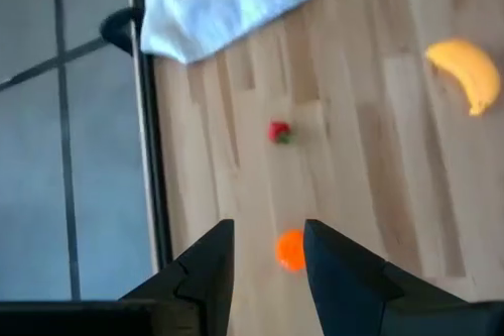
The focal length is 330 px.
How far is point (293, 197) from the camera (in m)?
0.462
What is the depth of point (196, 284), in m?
0.064
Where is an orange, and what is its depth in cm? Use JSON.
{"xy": [290, 256], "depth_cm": 43.5}
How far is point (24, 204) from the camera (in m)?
2.344
